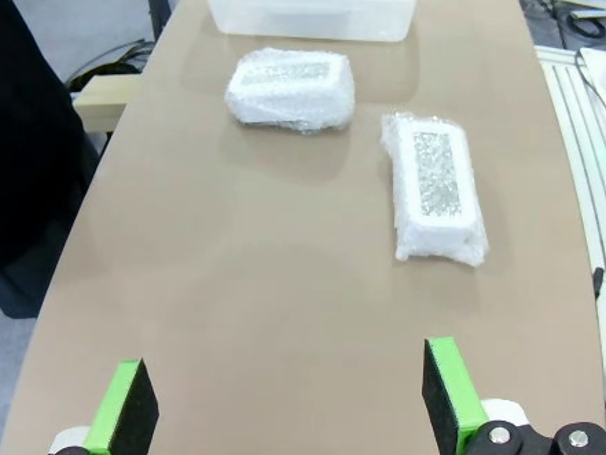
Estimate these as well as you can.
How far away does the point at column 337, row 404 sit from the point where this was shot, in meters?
0.435
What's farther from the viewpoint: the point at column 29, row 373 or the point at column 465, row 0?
point at column 465, row 0
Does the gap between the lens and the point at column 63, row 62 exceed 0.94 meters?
yes
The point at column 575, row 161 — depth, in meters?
0.745
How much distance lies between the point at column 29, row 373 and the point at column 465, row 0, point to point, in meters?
0.847
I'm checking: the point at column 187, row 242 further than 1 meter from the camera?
no
